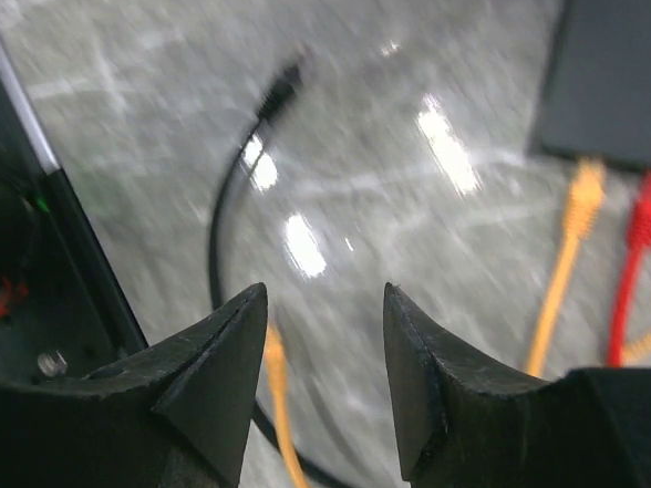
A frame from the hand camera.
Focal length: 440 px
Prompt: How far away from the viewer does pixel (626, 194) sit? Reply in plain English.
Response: Close to 20.1 cm.

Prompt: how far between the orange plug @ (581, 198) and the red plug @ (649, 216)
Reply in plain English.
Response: About 2.9 cm apart.

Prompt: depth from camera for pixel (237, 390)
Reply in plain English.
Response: Close to 11.0 cm.

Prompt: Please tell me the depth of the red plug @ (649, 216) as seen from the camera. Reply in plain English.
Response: I'd estimate 18.4 cm.

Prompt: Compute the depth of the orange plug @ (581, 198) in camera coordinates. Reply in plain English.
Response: About 18.9 cm.

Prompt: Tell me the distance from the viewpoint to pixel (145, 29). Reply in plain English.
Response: Approximately 24.9 cm.

